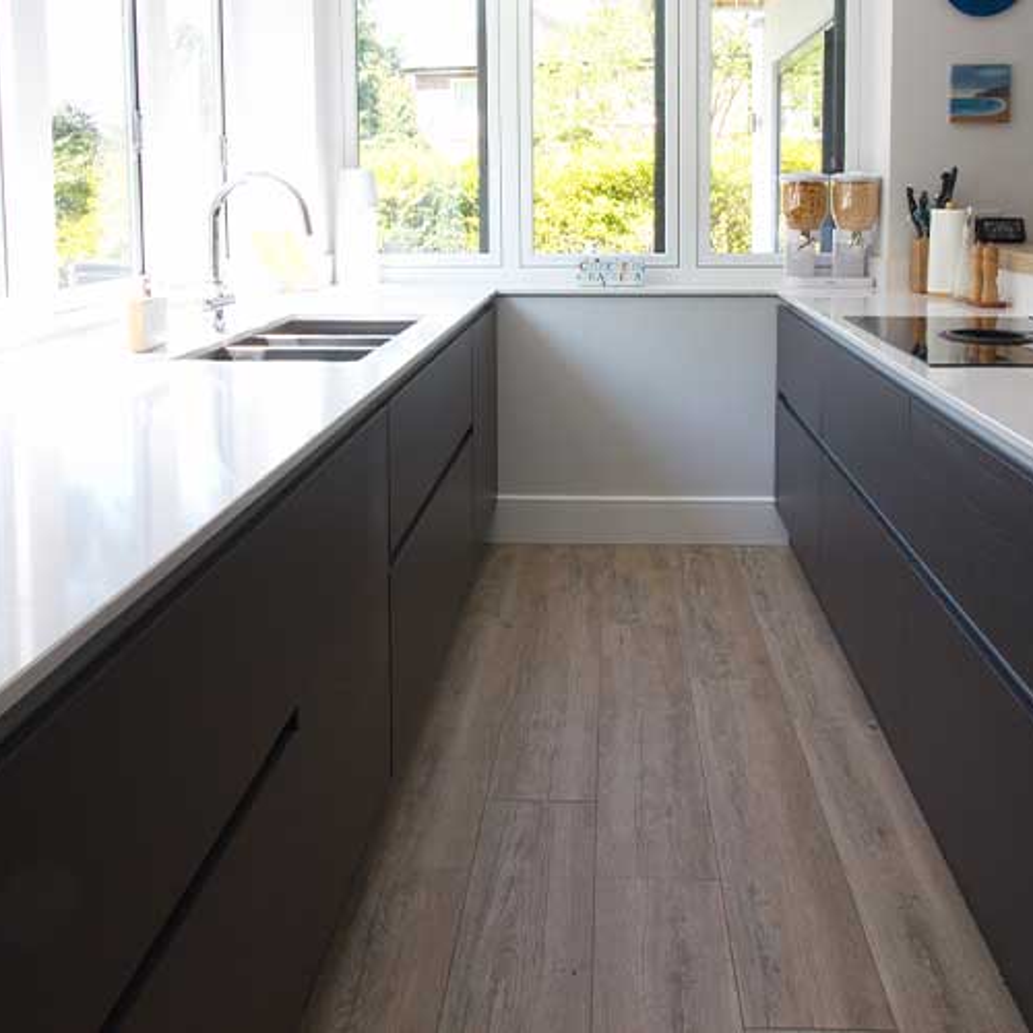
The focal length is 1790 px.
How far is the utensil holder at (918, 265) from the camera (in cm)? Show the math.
Endpoints: (919, 236), (917, 293)
Physical size: about 16.8 cm
Apparent size = sqrt((919 - 917)^2 + (293 - 236)^2) = 57 px
Depth = focal length * physical size / apparent size = 1790 * 16.8 / 57 = 527.6 cm
